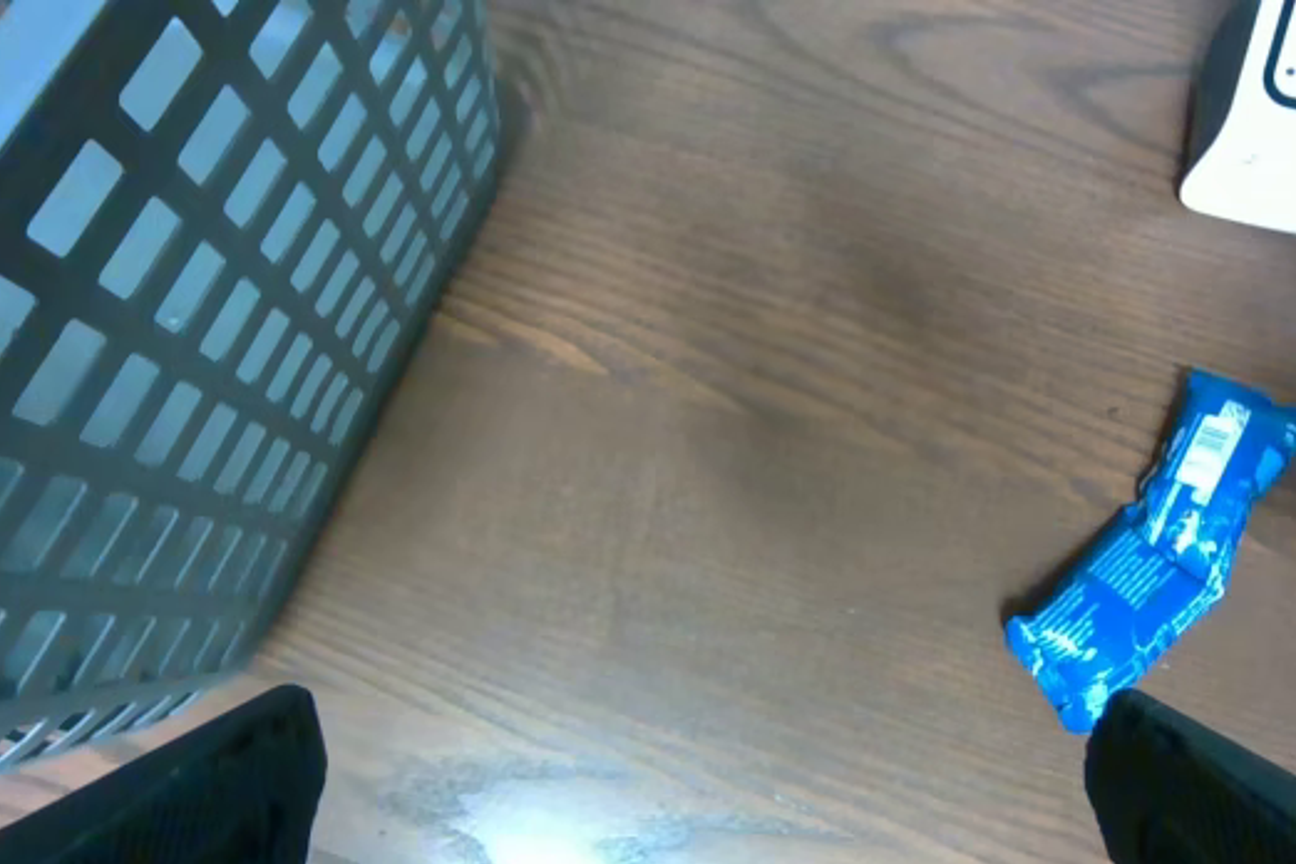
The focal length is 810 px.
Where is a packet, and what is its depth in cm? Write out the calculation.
Pixel: (1150, 574)
Edge pixels: (1048, 698), (1268, 401)
Span in the image = √((1268 − 1048)² + (698 − 401)²) = 370 px
Real span ≈ 17.9 cm
Depth = focal length × real span ÷ span in the image = 810 × 17.9 ÷ 370 = 39.2 cm
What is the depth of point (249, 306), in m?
0.26
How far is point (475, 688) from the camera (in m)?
0.38
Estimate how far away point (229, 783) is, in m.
0.08
